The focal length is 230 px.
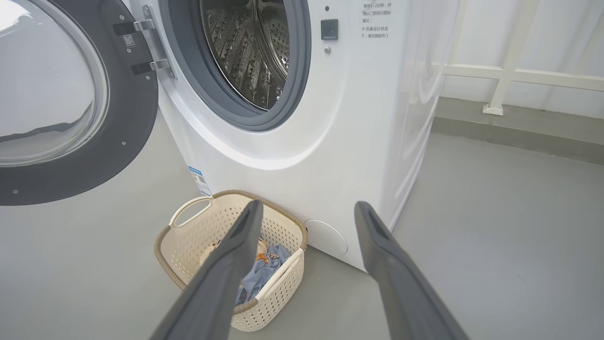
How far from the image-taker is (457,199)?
67.8 cm

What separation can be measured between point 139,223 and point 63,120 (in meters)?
0.407

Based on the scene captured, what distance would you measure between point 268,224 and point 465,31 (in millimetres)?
1086

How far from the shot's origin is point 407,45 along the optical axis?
23.7 centimetres

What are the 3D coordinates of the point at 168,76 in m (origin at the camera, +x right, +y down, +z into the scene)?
(-0.300, -0.255, 0.521)

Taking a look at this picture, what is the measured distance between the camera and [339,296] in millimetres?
495

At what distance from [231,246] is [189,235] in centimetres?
53.9

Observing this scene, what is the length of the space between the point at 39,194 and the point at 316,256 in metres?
0.598

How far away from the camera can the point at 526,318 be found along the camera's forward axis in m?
0.415

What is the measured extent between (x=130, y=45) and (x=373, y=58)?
0.479m

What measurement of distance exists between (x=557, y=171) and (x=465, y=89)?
0.499 meters

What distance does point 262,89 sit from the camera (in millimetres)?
588

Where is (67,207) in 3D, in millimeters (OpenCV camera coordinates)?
(-892, 73, 857)

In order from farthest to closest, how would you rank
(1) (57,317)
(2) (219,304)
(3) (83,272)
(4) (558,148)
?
1. (4) (558,148)
2. (3) (83,272)
3. (1) (57,317)
4. (2) (219,304)

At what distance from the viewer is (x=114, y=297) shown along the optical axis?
54.3 cm

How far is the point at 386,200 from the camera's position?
394 mm

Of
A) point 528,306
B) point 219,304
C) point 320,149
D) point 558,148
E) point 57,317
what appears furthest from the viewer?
point 558,148

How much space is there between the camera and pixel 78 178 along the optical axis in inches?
18.74

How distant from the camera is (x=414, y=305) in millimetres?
61

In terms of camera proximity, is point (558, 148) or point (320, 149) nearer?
point (320, 149)

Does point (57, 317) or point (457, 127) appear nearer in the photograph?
point (57, 317)

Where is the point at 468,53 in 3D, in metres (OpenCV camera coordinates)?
(0.696, -0.561, 0.929)

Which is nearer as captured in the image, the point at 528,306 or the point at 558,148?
the point at 528,306
